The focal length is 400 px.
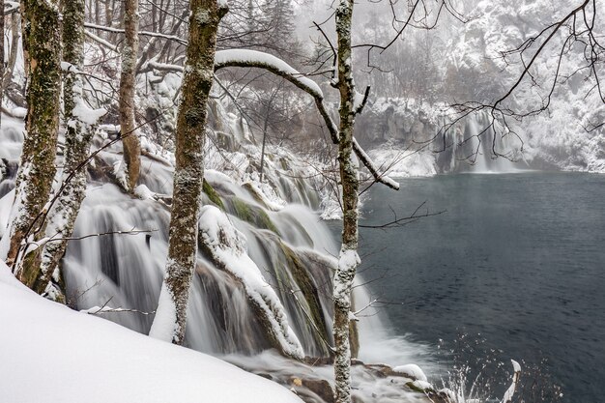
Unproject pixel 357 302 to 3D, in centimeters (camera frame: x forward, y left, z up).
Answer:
(1179, -161, -296)

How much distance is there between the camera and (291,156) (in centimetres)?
2394

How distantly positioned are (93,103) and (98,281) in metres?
6.79

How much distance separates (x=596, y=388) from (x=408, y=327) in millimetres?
4864

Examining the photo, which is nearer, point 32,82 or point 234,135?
point 32,82

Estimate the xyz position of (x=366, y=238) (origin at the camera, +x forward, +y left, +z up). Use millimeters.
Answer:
(20000, -3216, -1838)

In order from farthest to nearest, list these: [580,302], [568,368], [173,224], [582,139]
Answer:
[582,139] > [580,302] > [568,368] > [173,224]

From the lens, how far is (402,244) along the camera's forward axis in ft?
66.0

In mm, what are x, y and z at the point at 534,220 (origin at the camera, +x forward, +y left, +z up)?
(24047, -13985, -1163)

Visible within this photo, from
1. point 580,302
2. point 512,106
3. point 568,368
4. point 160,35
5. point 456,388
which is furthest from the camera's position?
point 512,106

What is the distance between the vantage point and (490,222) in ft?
78.2

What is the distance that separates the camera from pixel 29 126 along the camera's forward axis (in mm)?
3062

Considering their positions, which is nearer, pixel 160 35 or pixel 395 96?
pixel 160 35

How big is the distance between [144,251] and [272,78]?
19.7 meters

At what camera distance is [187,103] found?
2.80 meters

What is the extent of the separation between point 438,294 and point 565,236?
10.8 meters

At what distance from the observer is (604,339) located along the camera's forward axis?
37.9ft

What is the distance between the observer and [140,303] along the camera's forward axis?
5938mm

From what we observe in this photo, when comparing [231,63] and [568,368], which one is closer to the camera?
[231,63]

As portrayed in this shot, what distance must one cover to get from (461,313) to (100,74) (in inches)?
549

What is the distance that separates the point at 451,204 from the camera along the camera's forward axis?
95.5 ft

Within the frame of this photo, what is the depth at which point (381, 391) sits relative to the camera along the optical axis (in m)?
6.67

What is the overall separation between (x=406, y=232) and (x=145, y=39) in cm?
1584
